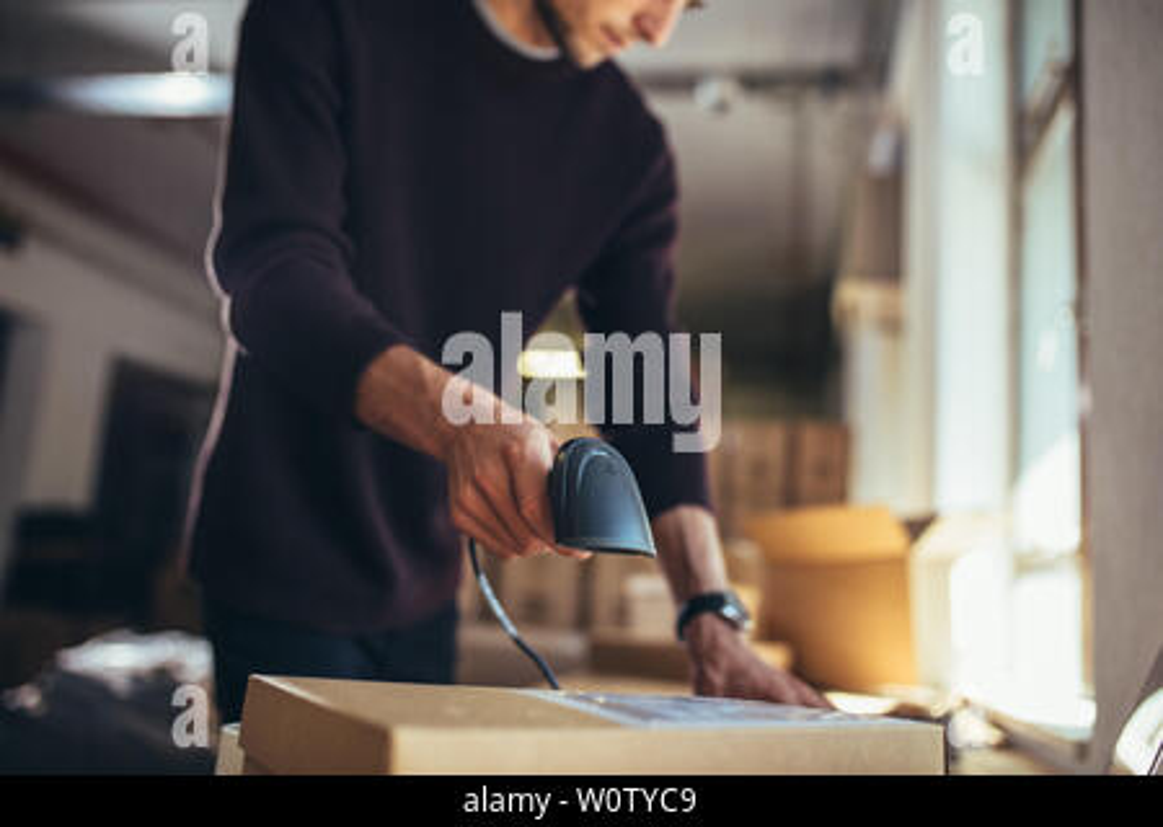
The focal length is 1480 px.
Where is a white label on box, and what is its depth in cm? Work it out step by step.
Position in the image: (701, 711)
Edges: (528, 691), (908, 724)
Size in pixels = √((908 − 528)² + (724 − 691)²) = 381 px
Actual size ≈ 18.6 cm
Depth = focal length × actual size / size in pixels = 1480 × 18.6 / 381 = 72.3 cm
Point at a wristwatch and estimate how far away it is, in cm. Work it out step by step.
Position in the image: (717, 608)
Edges: (678, 616), (745, 608)
Size in pixels = √((745 − 678)² + (616 − 608)²) = 67 px
Actual size ≈ 4.9 cm
Depth = focal length × actual size / size in pixels = 1480 × 4.9 / 67 = 108.2 cm
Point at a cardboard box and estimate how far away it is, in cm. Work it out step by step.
Position in the image: (556, 732)
Edges: (246, 722), (939, 743)
Size in pixels = √((939 − 246)² + (743 − 722)²) = 693 px
Actual size ≈ 31.7 cm
Depth = focal length × actual size / size in pixels = 1480 × 31.7 / 693 = 67.7 cm
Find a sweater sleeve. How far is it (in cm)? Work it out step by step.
Position in the image: (634, 314)
Edges: (655, 515), (660, 127)
Size in pixels = √((660 − 655)² + (515 − 127)²) = 388 px
Actual size ≈ 33.4 cm
Depth = focal length × actual size / size in pixels = 1480 × 33.4 / 388 = 127.4 cm
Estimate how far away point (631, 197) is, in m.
1.271
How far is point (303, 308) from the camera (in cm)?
92.8
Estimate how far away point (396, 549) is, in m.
1.146
